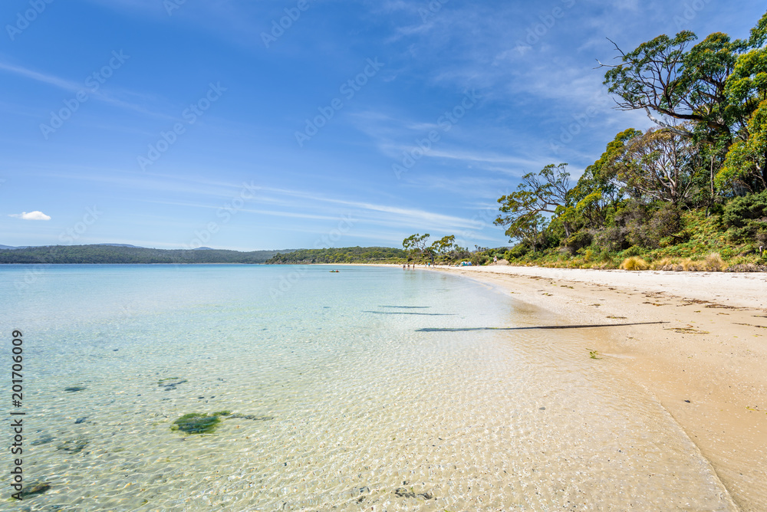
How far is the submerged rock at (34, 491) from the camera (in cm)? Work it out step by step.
Edge pixels: (21, 493), (50, 486)
Actual span ≈ 26.5 cm
Span in the image = √((50 − 21)² + (493 − 486)²) = 30 px
Focal length ≈ 300 px
Depth = focal length × actual span ÷ span in the image = 300 × 26.5 ÷ 30 = 265.0 cm
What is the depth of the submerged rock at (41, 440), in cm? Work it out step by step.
Edge pixels: (31, 442), (55, 437)
Actual span ≈ 27.8 cm
Span in the image = √((55 − 31)² + (442 − 437)²) = 25 px
Depth = focal length × actual span ÷ span in the image = 300 × 27.8 ÷ 25 = 333.6 cm
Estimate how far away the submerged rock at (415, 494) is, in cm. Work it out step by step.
Edge pixels: (394, 492), (432, 495)
Actual span ≈ 32.1 cm
Span in the image = √((432 − 394)² + (495 − 492)²) = 38 px
Depth = focal length × actual span ÷ span in the image = 300 × 32.1 ÷ 38 = 253.4 cm
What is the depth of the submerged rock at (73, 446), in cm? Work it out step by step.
Edge pixels: (57, 449), (88, 442)
Actual span ≈ 35.0 cm
Span in the image = √((88 − 57)² + (449 − 442)²) = 32 px
Depth = focal length × actual span ÷ span in the image = 300 × 35.0 ÷ 32 = 328.1 cm
